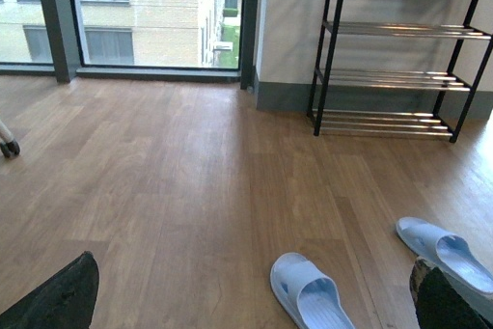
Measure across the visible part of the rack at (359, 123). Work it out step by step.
Actual size ≈ 53.1 cm
Edge pixels: (318, 41), (490, 55)
Size in the image = sqrt((490 - 318)^2 + (55 - 41)^2) = 173 px
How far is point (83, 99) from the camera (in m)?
1.602
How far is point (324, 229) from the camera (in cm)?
90.1
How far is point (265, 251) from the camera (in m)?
0.836
